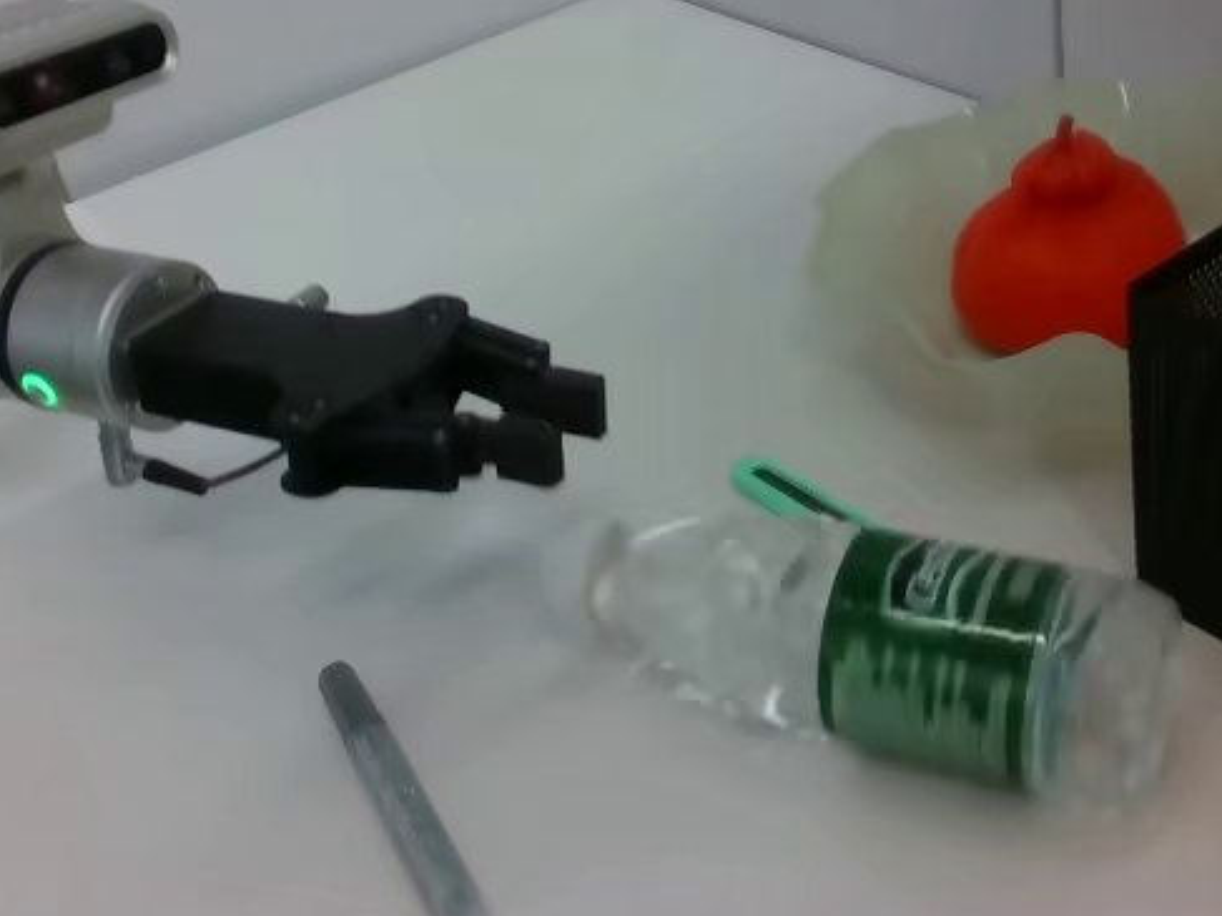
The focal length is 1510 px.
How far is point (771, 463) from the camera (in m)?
0.55
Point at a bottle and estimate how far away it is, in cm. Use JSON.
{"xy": [987, 666], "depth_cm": 38.6}
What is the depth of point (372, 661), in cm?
51.2
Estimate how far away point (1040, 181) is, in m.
0.56
